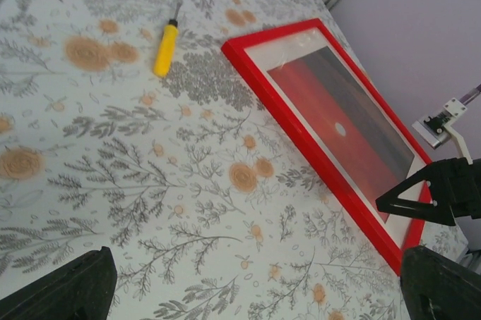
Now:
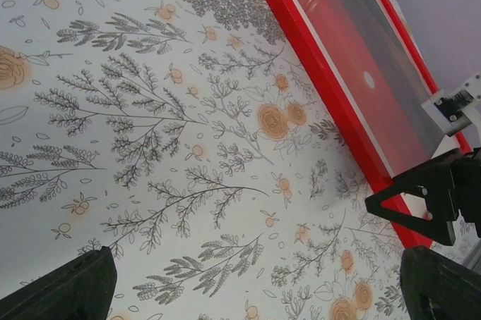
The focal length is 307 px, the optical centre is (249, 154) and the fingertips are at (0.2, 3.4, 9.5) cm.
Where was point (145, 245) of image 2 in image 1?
[137, 293]
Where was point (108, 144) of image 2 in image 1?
[105, 213]
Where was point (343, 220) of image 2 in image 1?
[313, 256]
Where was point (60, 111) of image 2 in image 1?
[67, 191]
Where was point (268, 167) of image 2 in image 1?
[241, 217]
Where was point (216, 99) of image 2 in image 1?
[192, 164]
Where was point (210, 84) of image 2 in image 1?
[186, 152]
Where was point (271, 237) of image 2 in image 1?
[246, 278]
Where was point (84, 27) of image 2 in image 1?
[83, 122]
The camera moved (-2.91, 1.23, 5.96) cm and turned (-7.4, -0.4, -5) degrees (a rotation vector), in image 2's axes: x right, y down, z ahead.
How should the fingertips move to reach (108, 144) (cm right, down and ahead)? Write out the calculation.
Match in image 1: (105, 213)
Lens distortion: small
With the camera's turn undone = (105, 213) rotated by (7.4, 0.4, 5) degrees = (107, 160)
Shift in y = 160 - 144 = 16 px
Pixels from centre = 160 - 154 = 6 px
Depth = (focal length * move down - pixels from centre * move ahead) / shift = (307 * 1.23 - 6 * 5.96) / 16 = (377.61 - 35.76) / 16 = 341.85 / 16 = 21.4 cm
Right of the camera = (x - centre x) * depth / focal length = (108 - 249) * 21.4 / 307 = -9.8 cm
Down from the camera = (y - centre y) * depth / focal length = (144 - 154) * 21.4 / 307 = -0.7 cm
From the fingertips = (right, down, depth) - fingertips = (-9.8, -0.7, 21.4) - (0.2, 3.4, 9.5) = (-10.0, -4.1, 11.9) cm
Between the fingers? no
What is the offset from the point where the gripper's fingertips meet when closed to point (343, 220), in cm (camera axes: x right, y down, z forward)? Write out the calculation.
Match in image 1: (313, 256)
Lens distortion: small
With the camera's turn undone = (313, 256) rotated by (7.4, 0.4, 5) degrees = (306, 219)
Shift in x = 306 - 343 = -37 px
Pixels from centre = 306 - 249 = 57 px
Depth = (focal length * move right - pixels from centre * move ahead) / shift = (307 * (-2.91) - 57 * 5.96) / (-37) = (-893.37 - 339.72) / (-37) = -1233.09 / (-37) = 33.3 cm
Right of the camera = (x - centre x) * depth / focal length = (343 - 249) * 33.3 / 307 = 10.2 cm
Down from the camera = (y - centre y) * depth / focal length = (220 - 154) * 33.3 / 307 = 7.2 cm
From the fingertips = (right, down, depth) - fingertips = (10.2, 7.2, 33.3) - (0.2, 3.4, 9.5) = (10.0, 3.8, 23.8) cm
Between the fingers? no
